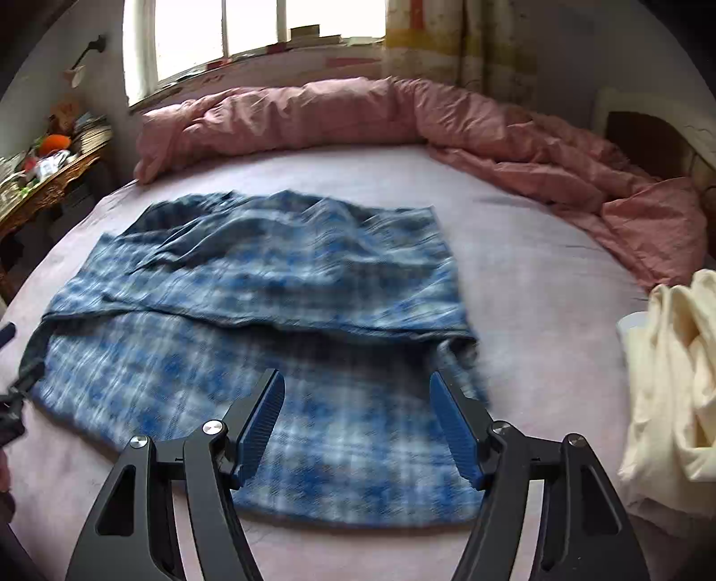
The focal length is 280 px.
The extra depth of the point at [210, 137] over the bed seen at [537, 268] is 303mm.
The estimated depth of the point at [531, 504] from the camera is 123mm.
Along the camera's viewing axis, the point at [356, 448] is 167mm out.
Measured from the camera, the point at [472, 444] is 68mm away.
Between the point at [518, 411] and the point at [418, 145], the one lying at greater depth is the point at [418, 145].
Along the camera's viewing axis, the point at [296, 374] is 203mm out.
